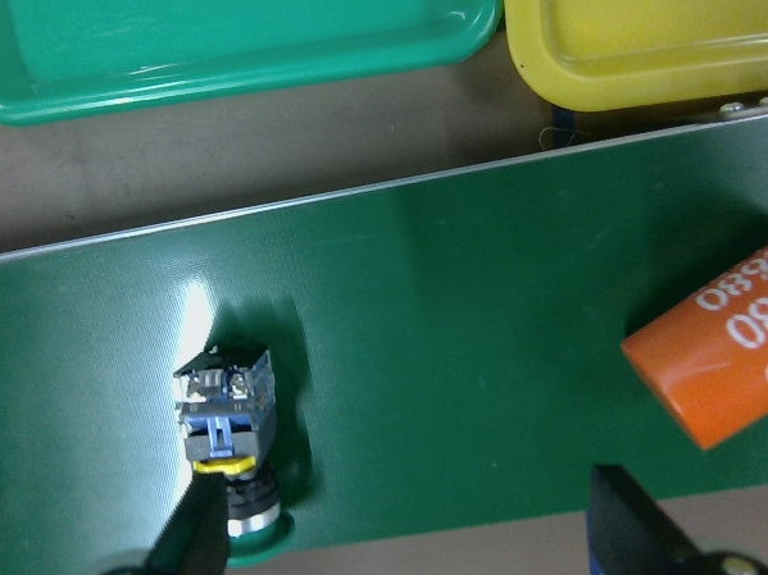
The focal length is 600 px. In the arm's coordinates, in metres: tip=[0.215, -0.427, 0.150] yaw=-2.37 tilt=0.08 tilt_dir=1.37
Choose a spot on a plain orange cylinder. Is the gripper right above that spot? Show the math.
Plain orange cylinder: at (700, 356)
Spot straight below the gripper: (403, 375)
Gap right in the picture ≈ 0.099 m
Gap up in the picture ≈ 0.019 m
Picture right, in the arm's axes = (cos(yaw), sin(yaw)) = (cos(-2.37), sin(-2.37)) = (-0.717, -0.697)
Picture up, in the arm's axes = (-sin(yaw), cos(yaw)) = (0.697, -0.717)
Move = gap right × picture right + gap up × picture up = 0.099 × (-0.717, -0.697) + 0.019 × (0.697, -0.717) = (-0.058, -0.083) m
New position = tip + move = (0.215, -0.427) + (-0.058, -0.083) = (0.157, -0.510) m
Length of the move = √((-0.058)² + (-0.083)²) = 0.101 m
Lined up (within 0.02 m)? 0.101 ≥ 0.02, so no
